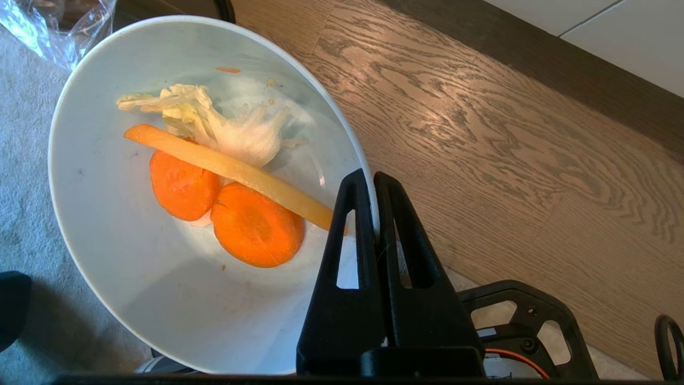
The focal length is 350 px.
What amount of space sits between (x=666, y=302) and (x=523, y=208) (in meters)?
0.375

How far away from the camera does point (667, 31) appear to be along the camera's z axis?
42.3cm

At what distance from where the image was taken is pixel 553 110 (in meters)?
0.712

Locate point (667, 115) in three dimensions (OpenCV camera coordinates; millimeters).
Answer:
(644, -159, 685)

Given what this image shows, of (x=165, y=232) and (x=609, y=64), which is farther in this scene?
(x=609, y=64)

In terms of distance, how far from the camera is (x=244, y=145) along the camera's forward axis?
0.143 meters

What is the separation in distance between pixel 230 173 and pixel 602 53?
66.8 cm

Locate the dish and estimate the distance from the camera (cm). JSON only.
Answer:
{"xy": [160, 214], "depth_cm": 16.0}

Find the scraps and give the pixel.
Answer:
[224, 181]

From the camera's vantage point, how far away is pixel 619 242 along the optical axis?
745 mm

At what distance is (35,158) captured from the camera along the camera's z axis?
34.93 inches

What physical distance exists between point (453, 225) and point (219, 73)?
0.724 meters

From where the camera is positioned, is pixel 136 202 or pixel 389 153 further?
pixel 389 153

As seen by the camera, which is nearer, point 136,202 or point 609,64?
point 136,202

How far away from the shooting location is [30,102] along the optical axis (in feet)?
2.836

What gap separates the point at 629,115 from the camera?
695 mm

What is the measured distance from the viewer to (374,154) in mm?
773

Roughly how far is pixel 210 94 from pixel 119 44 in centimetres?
3.7

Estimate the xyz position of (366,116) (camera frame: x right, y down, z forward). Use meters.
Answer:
(0.048, -0.171, 0.762)
